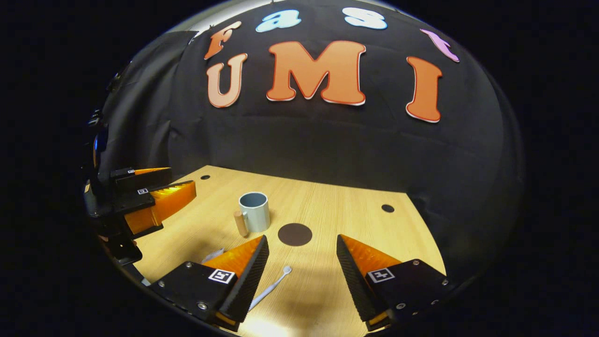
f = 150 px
If you stretched a string from the spot at (363, 75) straight to the spot at (292, 241), how long would it be?
a: 120 cm b: 57 cm
b: 57 cm
If you stretched a string from the spot at (362, 192) straight to the spot at (356, 99), how long would it be?
a: 40 cm b: 11 cm c: 21 cm
a: 40 cm
If you stretched a string from the spot at (401, 195) straight to the spot at (419, 201), how long would it be?
a: 5 cm b: 10 cm c: 42 cm d: 21 cm
b: 10 cm
